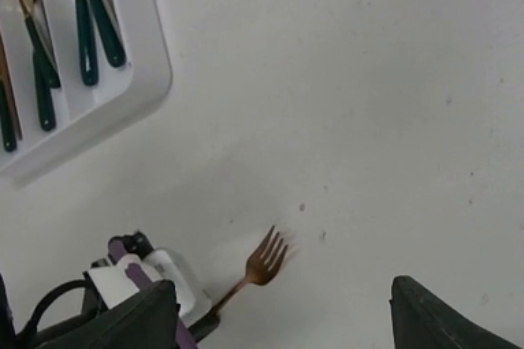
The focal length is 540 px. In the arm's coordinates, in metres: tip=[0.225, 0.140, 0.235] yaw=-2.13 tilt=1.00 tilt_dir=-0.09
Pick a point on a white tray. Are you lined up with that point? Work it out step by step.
White tray: pixel (130, 89)
Going straight down, the gripper lands at: (499, 241)
Gap right in the picture ≈ -0.277 m
Gap up in the picture ≈ 0.120 m
Picture right, in the arm's axes = (cos(yaw), sin(yaw)) = (cos(-2.13), sin(-2.13)) = (-0.531, -0.848)
Picture up, in the arm's axes = (-sin(yaw), cos(yaw)) = (0.848, -0.531)
Move = gap right * picture right + gap up * picture up = -0.277 * (-0.531, -0.848) + 0.120 * (0.848, -0.531) = (0.249, 0.171) m
Goal = tip + move = (0.225, 0.140) + (0.249, 0.171) = (0.474, 0.311) m
Distance to move = sqrt(0.249^2 + 0.171^2) = 0.302 m
Lined up (within 0.02 m)? 0.302 >= 0.02, so no
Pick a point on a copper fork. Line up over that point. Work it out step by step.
Copper fork: pixel (264, 263)
Going straight down, the gripper lands at: (499, 241)
Gap right in the picture ≈ -0.176 m
Gap up in the picture ≈ -0.020 m
Picture right, in the arm's axes = (cos(yaw), sin(yaw)) = (cos(-2.13), sin(-2.13)) = (-0.531, -0.848)
Picture up, in the arm's axes = (-sin(yaw), cos(yaw)) = (0.848, -0.531)
Move = gap right * picture right + gap up * picture up = -0.176 * (-0.531, -0.848) + (-0.020) * (0.848, -0.531) = (0.076, 0.160) m
Goal = tip + move = (0.225, 0.140) + (0.076, 0.160) = (0.301, 0.300) m
Distance to move = sqrt(0.076^2 + 0.160^2) = 0.177 m
Lined up before the move (within 0.02 m)? 0.177 >= 0.02, so no
